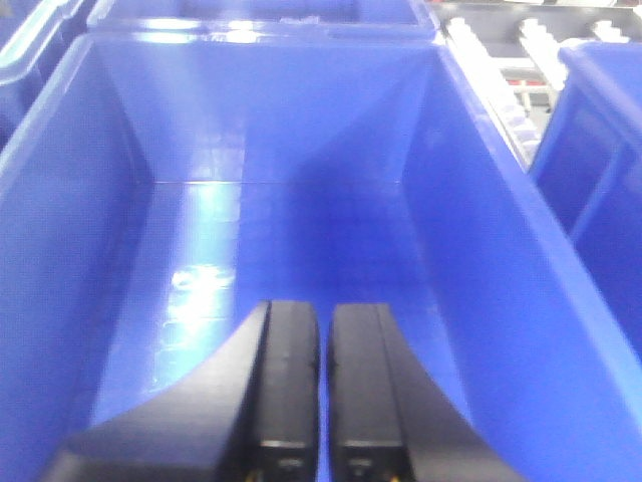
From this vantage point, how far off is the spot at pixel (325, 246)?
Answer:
50.6 cm
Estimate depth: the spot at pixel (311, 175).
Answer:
56.5 cm
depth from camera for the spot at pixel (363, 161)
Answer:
55.7 cm
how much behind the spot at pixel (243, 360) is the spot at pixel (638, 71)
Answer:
39.6 cm
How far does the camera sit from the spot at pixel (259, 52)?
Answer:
46.0 cm
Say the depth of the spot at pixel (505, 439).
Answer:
33.7 cm
